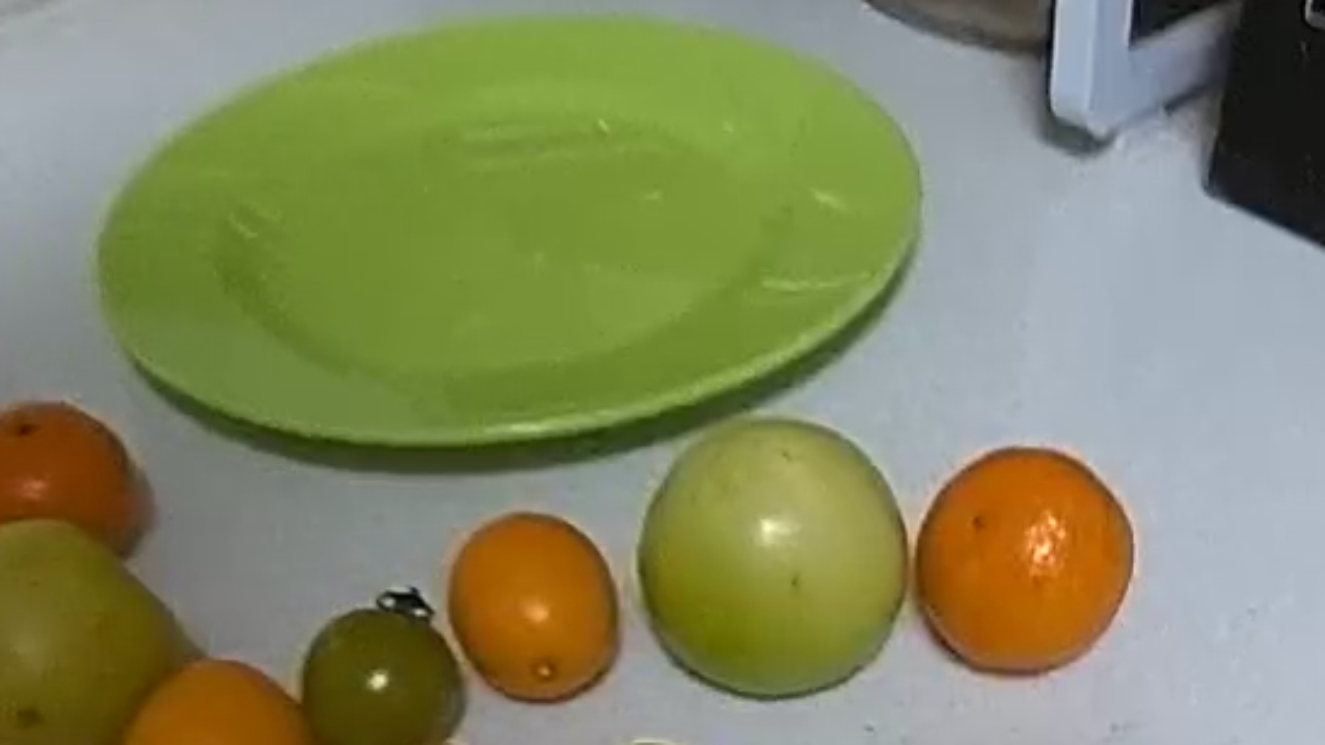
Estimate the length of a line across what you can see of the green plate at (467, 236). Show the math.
True size ≈ 21.7 cm
Opposite edges: (99, 273), (917, 191)
Apparent size = √((917 - 99)² + (273 - 191)²) = 822 px
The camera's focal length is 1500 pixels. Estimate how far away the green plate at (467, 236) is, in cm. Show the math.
Distance from the camera = focal length · true size / apparent size = 1500 · 21.7 / 822 = 39.6 cm
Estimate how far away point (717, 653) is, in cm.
26.8
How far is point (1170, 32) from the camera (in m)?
0.427
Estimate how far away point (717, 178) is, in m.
0.421
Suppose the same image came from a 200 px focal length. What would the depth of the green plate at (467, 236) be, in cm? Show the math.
Distance from the camera = focal length · true size / apparent size = 200 · 21.7 / 822 = 5.3 cm
